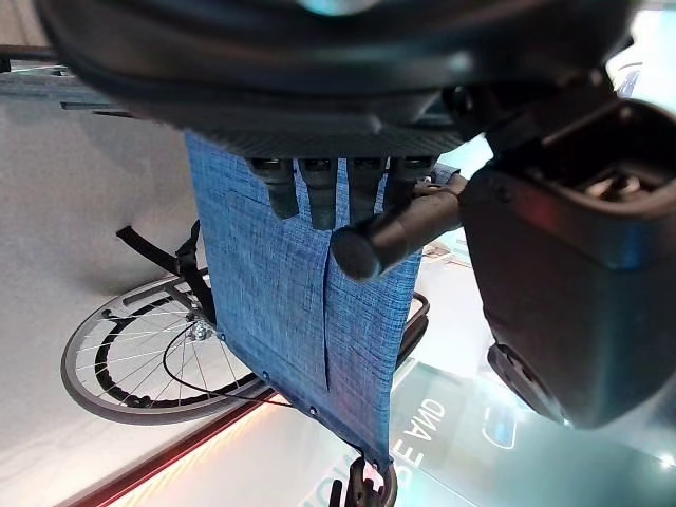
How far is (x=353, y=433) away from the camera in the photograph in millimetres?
473

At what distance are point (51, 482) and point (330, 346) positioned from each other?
0.92 metres

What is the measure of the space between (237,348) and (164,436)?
0.69m

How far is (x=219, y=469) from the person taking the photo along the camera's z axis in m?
1.17

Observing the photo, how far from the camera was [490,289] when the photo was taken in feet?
0.25

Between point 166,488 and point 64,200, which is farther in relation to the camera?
point 166,488

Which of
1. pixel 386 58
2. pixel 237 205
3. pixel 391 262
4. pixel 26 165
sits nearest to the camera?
pixel 386 58

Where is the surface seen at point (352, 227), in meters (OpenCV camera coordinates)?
(0.000, -0.017, 0.154)

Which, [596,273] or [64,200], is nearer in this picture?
[596,273]

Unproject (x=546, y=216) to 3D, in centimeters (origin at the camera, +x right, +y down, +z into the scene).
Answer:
(3.4, -0.8, 5.6)

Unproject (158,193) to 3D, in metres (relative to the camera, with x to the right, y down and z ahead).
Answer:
(-0.464, -0.167, 0.768)

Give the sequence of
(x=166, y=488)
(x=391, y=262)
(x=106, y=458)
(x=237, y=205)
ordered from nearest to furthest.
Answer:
(x=391, y=262) → (x=237, y=205) → (x=106, y=458) → (x=166, y=488)

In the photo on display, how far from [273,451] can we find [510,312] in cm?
144.8

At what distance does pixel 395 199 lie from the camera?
0.15m

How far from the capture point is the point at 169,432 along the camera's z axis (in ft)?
3.54

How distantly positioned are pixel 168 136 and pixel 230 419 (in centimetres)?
117.5

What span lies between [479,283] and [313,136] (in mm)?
53

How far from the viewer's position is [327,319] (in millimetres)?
411

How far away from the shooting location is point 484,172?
0.217 feet

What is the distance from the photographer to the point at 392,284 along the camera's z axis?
12.53 inches

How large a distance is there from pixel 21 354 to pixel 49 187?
35.1 cm

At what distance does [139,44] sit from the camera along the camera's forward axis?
46 millimetres
